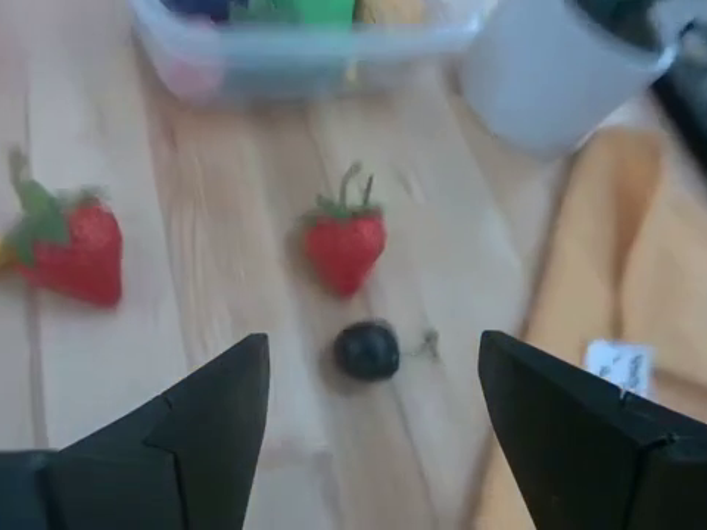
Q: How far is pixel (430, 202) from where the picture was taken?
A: Approximately 24.9 cm.
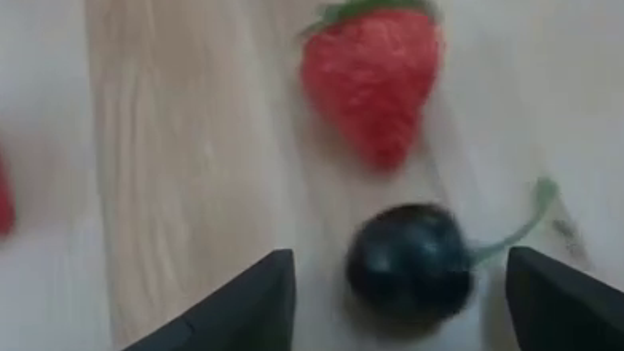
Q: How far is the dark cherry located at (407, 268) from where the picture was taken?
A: Approximately 9.4 cm.
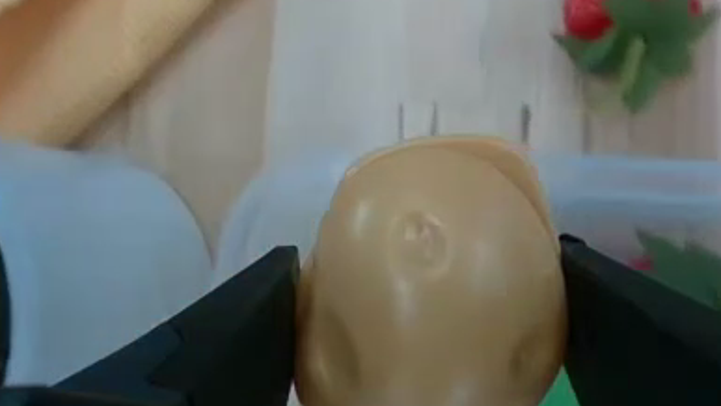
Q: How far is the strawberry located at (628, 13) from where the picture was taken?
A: Approximately 13.7 cm.
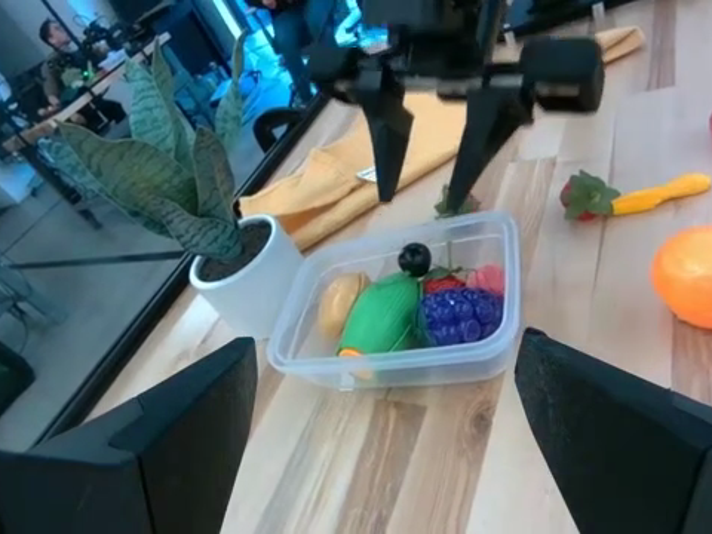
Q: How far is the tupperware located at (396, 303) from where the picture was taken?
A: Approximately 33.5 cm.
